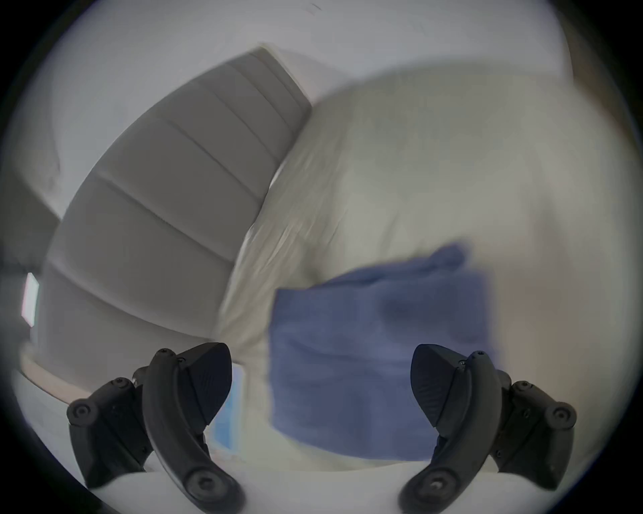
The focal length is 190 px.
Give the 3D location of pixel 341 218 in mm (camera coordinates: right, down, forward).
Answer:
(28, -56, 265)

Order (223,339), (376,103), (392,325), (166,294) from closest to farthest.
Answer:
(392,325)
(166,294)
(223,339)
(376,103)

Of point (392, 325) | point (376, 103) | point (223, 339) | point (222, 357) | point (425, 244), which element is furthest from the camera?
point (376, 103)

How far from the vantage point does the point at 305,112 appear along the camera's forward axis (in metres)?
0.59

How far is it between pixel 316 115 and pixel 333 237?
1.654 feet

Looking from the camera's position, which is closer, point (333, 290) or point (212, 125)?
point (333, 290)

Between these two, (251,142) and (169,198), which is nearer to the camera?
(169,198)

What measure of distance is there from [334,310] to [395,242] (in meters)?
0.10

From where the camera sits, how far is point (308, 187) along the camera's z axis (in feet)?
1.11

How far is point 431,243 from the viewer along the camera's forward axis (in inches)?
7.41

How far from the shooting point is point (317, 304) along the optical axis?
8.36 inches

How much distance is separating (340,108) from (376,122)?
204 millimetres

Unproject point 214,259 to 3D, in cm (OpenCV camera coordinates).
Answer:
(-20.3, 0.2, 32.3)

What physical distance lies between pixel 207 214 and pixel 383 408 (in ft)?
1.28

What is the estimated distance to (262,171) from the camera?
1.397ft

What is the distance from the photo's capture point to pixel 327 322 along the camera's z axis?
0.20 m

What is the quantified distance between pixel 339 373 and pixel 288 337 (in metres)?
0.07

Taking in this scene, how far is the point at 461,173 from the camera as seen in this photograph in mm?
195

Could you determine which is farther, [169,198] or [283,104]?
[283,104]

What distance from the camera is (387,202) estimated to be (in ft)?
0.78

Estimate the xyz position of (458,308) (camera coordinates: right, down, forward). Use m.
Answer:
(0.126, 0.046, 0.142)

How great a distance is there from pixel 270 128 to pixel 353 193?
1.200ft

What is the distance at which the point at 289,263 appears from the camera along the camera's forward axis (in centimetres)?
27.7
